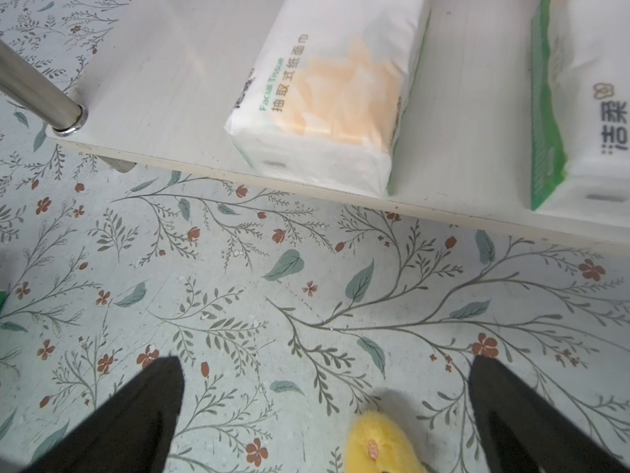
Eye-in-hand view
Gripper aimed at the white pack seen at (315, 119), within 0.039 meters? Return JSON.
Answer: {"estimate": false}
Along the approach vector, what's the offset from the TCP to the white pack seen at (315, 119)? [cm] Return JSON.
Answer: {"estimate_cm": 8.6}
